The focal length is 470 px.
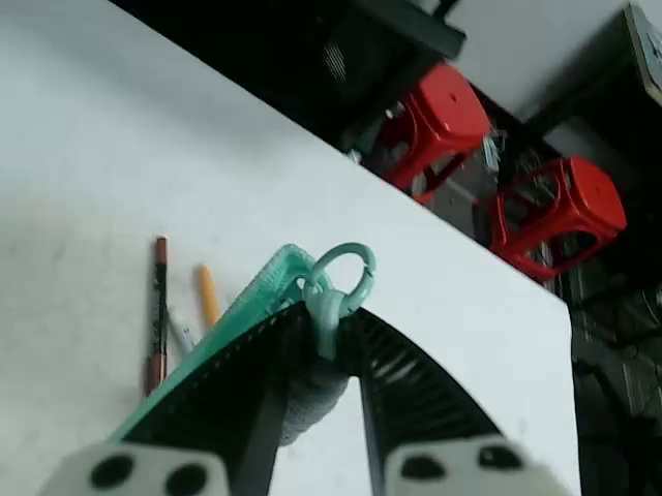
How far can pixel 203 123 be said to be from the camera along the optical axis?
49.0 centimetres

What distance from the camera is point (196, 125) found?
48.3 centimetres

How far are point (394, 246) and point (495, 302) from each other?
17.4 cm

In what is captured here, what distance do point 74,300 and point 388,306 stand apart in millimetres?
305

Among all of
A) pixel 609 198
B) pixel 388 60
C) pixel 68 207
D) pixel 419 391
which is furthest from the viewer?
pixel 609 198

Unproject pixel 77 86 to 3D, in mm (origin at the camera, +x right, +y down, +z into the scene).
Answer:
(-242, -149, 429)

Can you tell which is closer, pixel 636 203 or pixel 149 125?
pixel 149 125

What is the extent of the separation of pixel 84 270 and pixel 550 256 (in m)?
2.189

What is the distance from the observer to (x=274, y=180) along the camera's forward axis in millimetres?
509

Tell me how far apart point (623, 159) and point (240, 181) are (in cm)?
250.1

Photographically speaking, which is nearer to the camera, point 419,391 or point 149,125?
point 419,391

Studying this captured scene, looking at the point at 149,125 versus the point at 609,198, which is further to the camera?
the point at 609,198

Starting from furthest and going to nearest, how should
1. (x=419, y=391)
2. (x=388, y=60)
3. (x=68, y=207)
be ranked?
(x=388, y=60) → (x=68, y=207) → (x=419, y=391)

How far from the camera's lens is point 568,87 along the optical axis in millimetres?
2272

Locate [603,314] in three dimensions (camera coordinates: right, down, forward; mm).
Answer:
(1263, 320, 2259)

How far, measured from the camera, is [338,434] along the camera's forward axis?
420 mm

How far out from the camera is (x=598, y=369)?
6.642ft

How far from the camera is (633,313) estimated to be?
7.811 feet

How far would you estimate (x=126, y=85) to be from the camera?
458 mm

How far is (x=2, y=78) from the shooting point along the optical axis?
393 mm

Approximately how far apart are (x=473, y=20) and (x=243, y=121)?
1930mm

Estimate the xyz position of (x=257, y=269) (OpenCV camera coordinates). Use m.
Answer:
(-0.081, 0.020, 0.448)

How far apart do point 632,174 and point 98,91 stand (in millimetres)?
2680
